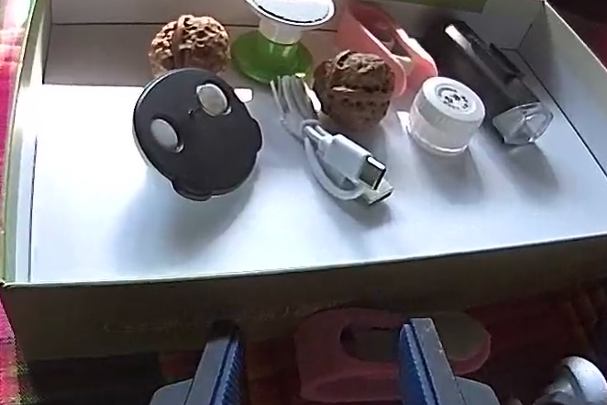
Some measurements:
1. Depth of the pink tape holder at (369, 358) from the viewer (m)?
I'd say 0.131 m.
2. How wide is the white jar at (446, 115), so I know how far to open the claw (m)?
0.027 m, roughly.
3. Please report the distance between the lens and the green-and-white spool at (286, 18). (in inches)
Maybe 7.5 in.
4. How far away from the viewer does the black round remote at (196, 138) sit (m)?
Somewhere near 0.163 m.
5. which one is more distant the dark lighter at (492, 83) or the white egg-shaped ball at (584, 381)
The dark lighter, it's more distant.
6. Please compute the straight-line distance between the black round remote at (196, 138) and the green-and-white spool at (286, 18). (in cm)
roughly 5.8 cm
